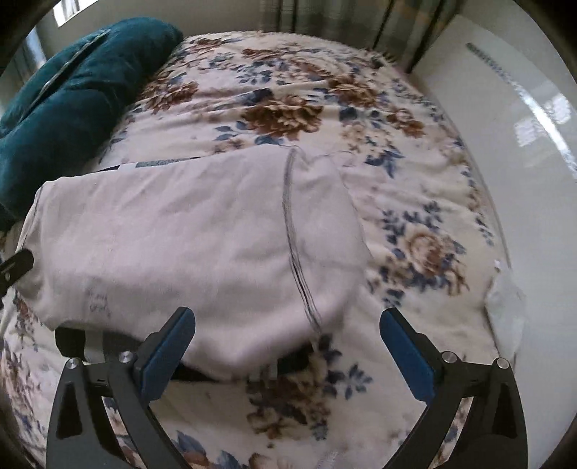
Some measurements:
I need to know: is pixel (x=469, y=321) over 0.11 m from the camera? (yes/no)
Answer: yes
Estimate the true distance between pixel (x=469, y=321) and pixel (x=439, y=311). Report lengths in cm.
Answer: 6.7 cm
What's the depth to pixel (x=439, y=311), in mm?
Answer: 214 mm
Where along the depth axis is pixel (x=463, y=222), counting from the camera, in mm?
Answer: 265 mm
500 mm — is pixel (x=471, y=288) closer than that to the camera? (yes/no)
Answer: yes
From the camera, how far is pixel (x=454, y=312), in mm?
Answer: 214 mm
